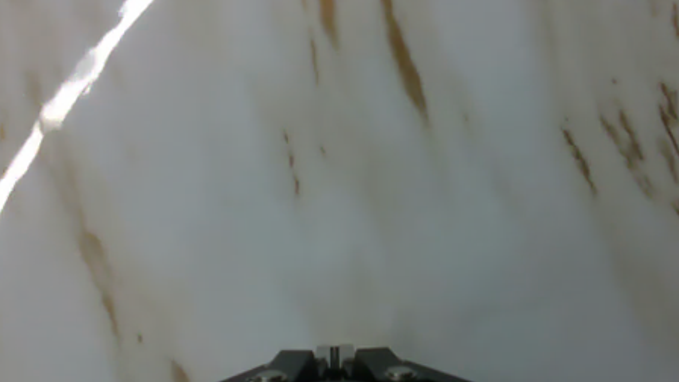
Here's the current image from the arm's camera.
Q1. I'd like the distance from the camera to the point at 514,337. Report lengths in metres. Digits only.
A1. 0.272

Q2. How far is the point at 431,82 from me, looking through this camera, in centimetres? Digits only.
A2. 27.6

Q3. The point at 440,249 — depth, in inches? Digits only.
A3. 10.9

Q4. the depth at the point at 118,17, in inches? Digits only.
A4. 11.7

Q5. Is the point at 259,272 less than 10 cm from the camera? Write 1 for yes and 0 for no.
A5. 0

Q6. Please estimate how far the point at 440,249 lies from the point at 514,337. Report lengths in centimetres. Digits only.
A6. 4.5

